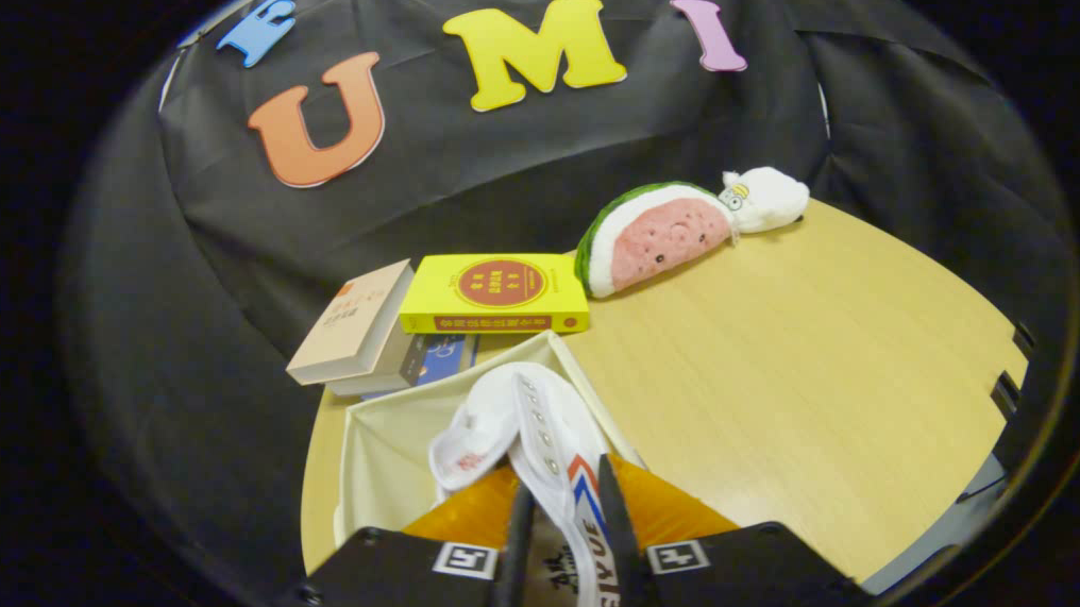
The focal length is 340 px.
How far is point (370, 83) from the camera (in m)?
0.45
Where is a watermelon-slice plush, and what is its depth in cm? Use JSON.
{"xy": [663, 223], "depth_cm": 48.2}
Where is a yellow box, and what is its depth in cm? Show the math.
Location: (479, 292)
Opposite edges: (407, 293), (584, 293)
Span in the image = 584 − 407 = 177 px
Actual span ≈ 25.5 cm
Distance = focal length × actual span ÷ span in the image = 340 × 25.5 ÷ 177 = 49.0 cm
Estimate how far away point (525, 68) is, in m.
0.53
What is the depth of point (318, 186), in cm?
52.9
